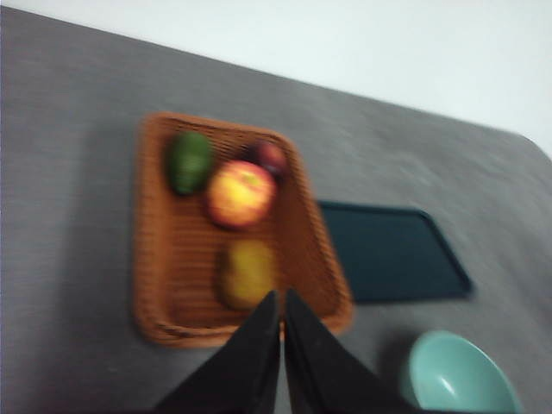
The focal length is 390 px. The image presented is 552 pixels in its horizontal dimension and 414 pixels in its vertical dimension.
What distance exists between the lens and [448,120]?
98.4 cm

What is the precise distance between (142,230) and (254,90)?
0.45m

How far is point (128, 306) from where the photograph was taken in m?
0.36

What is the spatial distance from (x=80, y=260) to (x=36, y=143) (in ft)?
0.55

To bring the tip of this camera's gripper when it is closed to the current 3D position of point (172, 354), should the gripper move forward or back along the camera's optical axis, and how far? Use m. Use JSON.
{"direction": "forward", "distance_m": 0.222}

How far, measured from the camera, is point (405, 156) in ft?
2.51

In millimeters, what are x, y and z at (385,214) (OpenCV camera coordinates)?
(159, 11, 606)

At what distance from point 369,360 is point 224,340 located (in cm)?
18.6

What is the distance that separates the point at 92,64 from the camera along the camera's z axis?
0.59 metres

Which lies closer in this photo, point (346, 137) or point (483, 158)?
point (346, 137)

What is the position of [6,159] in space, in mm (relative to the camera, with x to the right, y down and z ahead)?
(-293, -51, 418)

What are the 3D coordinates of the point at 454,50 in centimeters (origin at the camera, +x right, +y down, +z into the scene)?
(37.1, -34.0, 85.1)

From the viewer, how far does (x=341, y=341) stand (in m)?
0.42

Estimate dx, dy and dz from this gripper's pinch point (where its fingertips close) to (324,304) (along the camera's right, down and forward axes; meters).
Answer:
(0.041, 0.066, 0.265)

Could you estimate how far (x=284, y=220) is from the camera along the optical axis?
1.554 ft

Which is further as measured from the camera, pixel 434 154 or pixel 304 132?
pixel 434 154

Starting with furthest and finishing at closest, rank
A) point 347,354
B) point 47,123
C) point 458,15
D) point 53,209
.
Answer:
point 458,15 > point 47,123 > point 53,209 > point 347,354

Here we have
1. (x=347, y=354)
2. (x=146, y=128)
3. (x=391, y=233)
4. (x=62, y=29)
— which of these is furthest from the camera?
(x=62, y=29)

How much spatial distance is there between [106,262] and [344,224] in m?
0.31

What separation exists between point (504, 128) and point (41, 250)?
1117 millimetres

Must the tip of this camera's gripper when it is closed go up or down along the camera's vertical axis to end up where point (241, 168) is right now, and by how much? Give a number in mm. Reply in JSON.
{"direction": "up", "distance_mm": 72}

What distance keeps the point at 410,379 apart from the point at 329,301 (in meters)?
0.10

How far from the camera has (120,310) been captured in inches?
13.96

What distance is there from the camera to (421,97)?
0.93m

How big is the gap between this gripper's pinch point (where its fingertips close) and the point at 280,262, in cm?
32.7

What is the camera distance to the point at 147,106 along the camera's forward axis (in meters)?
0.57
